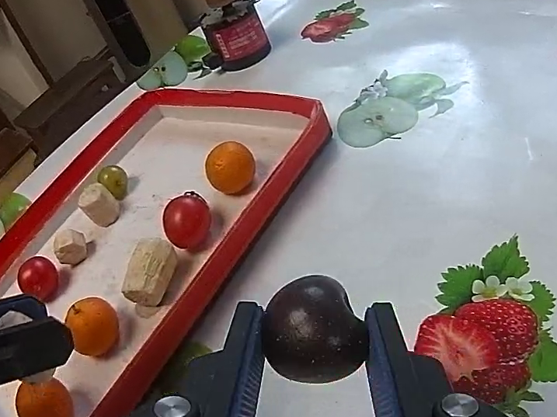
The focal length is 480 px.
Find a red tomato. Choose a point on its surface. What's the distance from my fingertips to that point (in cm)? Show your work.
Where the fingertips would meet: at (314, 325), depth ≈ 12.9 cm
Red tomato: at (188, 217), depth ≈ 28.8 cm
Ahead = object depth - fingertip depth = 28.8 - 12.9 = 15.9 cm
Right of the fingertips ≈ -7.7 cm
Down from the fingertips ≈ -2.2 cm
Total distance = sqrt(ahead^2 + right^2 + down^2) = sqrt(15.9^2 + (-7.7)^2 + (-2.2)^2) = 17.8 cm
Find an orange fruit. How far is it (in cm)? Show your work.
Position in the image: (231, 165)
Edge pixels: (230, 141), (230, 194)
Size in pixels = 194 - 141 = 53 px
True size ≈ 3.5 cm
Depth = focal length * true size / size in pixels = 480 * 3.5 / 53 = 31.7 cm
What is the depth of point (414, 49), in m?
0.394
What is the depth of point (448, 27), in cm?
40.6
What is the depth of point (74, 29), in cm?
201.3
